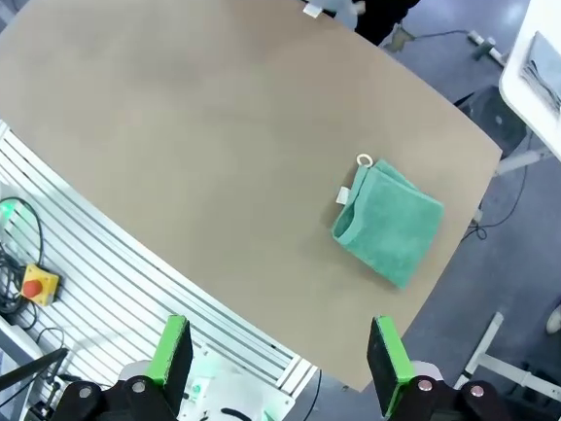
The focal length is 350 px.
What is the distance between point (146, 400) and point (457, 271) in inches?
67.95

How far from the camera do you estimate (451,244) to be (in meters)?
0.639

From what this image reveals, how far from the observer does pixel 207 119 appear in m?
0.631

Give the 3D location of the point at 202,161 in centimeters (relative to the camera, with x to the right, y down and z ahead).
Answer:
(-14.0, -8.8, 62.2)

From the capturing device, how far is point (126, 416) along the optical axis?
82 millimetres

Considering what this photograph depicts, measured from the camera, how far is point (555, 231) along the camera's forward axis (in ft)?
5.266

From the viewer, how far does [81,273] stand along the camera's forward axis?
713 mm

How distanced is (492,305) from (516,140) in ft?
2.829

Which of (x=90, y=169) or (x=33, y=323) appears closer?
(x=90, y=169)

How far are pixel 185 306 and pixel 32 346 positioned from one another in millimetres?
403

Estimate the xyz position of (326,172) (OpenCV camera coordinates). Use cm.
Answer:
(8.3, -6.9, 63.6)

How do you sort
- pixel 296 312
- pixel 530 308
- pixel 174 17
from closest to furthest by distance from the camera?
1. pixel 296 312
2. pixel 174 17
3. pixel 530 308

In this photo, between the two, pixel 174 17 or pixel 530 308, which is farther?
pixel 530 308

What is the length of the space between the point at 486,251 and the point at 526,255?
0.976ft

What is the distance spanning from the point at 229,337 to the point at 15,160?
713 mm

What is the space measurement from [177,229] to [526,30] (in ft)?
3.434

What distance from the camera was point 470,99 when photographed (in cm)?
120.7

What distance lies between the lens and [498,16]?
5.778 ft

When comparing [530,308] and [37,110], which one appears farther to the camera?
[530,308]

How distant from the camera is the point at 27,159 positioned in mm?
731

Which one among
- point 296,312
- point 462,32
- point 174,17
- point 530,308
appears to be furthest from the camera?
point 462,32

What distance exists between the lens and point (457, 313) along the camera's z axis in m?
1.518

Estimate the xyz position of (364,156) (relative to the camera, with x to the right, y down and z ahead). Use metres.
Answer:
(0.156, -0.103, 0.644)
